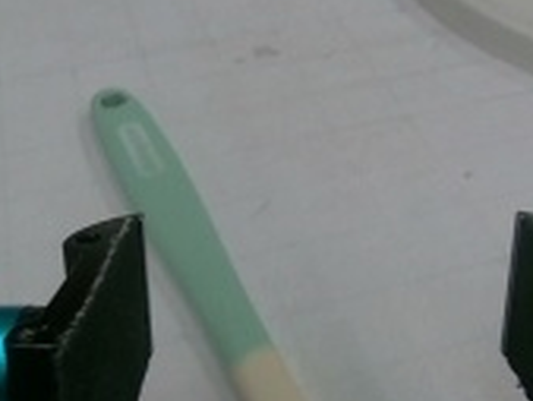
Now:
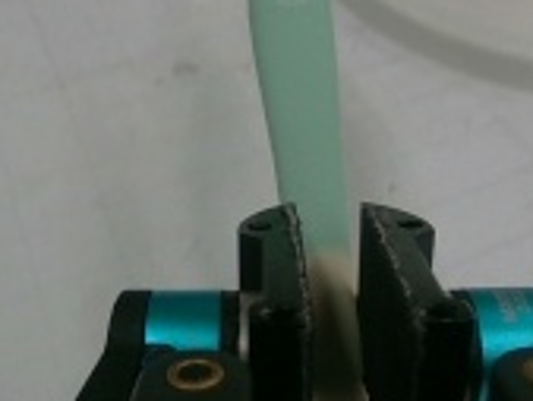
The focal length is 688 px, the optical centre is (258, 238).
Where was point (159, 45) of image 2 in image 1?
[241, 30]
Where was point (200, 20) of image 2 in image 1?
[283, 12]
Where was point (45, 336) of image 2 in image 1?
hidden
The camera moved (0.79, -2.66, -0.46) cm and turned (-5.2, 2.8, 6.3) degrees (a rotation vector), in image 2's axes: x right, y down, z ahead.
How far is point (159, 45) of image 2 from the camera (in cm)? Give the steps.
In image 1: (241, 30)
Lens distortion: small
Without the rotation = (241, 30) rotated by (5.2, -2.8, -6.3) degrees = (179, -36)
Shift in y = -36 - 45 = -81 px
Pixels from centre = -36 - 238 = -274 px
Depth = (focal length * move down - pixels from centre * move ahead) / shift = (688 * (-2.66) - (-274) * (-0.46)) / (-81) = (-1830.08 - 126.04) / (-81) = -1956.12 / (-81) = 24.1 cm
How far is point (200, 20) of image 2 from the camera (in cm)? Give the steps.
In image 1: (283, 12)
Lens distortion: small
Without the rotation = (283, 12) rotated by (5.2, -2.8, -6.3) degrees = (220, -59)
Shift in y = -59 - 20 = -79 px
Pixels from centre = -59 - 238 = -297 px
Depth = (focal length * move down - pixels from centre * move ahead) / shift = (688 * (-2.66) - (-297) * (-0.46)) / (-79) = (-1830.08 - 136.62) / (-79) = -1966.7 / (-79) = 24.9 cm
